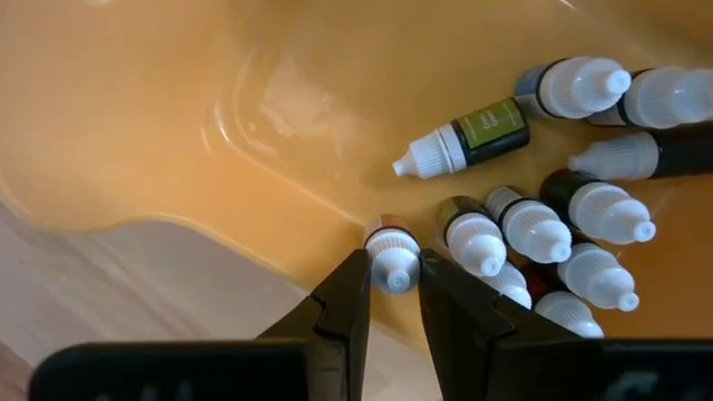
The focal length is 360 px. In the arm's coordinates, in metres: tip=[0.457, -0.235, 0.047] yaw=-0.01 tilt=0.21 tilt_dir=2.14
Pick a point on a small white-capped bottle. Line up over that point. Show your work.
Small white-capped bottle: pixel (392, 258)
Going straight down, the gripper lands at: (397, 262)
Gap right in the image ≈ -0.002 m
Gap up in the image ≈ 0.003 m
Image right, in the arm's axes = (cos(yaw), sin(yaw)) = (cos(-0.01), sin(-0.01)) = (1.000, -0.010)
Image up, in the arm's axes = (-sin(yaw), cos(yaw)) = (0.010, 1.000)
Move = gap right * image right + gap up * image up = -0.002 * (1.000, -0.010) + 0.003 * (0.010, 1.000) = (-0.002, 0.003) m
Target = tip + move = (0.457, -0.235) + (-0.002, 0.003) = (0.455, -0.232) m
Distance to move = sqrt((-0.002)^2 + 0.003^2) = 0.004 m
Lined up before the move (within 0.02 m)? 0.004 < 0.02, so yes
